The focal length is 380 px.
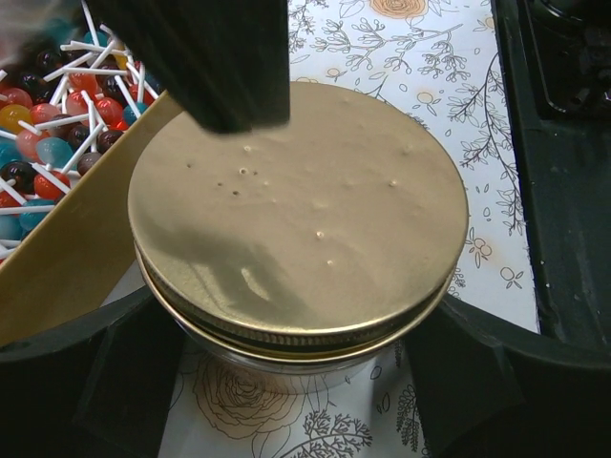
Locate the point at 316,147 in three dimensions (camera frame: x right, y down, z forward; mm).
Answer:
(5, -22, 98)

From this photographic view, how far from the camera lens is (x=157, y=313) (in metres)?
0.110

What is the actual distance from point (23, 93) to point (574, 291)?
27.7 centimetres

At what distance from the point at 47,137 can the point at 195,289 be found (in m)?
0.147

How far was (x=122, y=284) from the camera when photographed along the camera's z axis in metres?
0.153

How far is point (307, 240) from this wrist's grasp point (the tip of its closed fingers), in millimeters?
68

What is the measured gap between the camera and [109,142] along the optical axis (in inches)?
6.77

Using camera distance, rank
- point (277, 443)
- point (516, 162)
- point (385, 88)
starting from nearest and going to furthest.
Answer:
point (277, 443) → point (516, 162) → point (385, 88)

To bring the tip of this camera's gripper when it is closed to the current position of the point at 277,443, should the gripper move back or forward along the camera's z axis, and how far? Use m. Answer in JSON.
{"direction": "back", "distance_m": 0.024}

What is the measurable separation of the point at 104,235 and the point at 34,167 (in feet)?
0.217

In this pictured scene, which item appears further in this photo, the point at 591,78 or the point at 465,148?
the point at 591,78

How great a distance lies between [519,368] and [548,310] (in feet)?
0.344

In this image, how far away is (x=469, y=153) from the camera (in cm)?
18.9

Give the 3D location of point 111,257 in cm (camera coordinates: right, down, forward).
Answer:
(-7.2, 1.0, 14.4)

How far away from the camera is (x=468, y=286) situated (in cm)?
15.3

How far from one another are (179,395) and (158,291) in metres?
0.066

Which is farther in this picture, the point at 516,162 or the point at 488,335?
the point at 516,162

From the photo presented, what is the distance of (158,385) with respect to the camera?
11.2 centimetres

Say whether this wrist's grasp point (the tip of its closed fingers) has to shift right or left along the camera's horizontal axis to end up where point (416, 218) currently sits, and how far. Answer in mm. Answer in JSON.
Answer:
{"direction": "right", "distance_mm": 29}

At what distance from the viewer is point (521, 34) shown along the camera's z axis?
9.35 inches

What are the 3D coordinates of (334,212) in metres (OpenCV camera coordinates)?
(0.009, -0.005, 0.088)

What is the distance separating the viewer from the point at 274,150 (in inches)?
3.83

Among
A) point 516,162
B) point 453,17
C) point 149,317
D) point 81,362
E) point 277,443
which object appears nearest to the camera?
point 81,362

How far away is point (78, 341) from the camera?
7.6cm

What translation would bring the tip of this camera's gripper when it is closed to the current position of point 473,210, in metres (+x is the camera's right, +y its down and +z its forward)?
(0.082, -0.028, 0.022)

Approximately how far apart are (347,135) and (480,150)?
121 millimetres

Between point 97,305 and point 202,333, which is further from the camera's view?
point 97,305
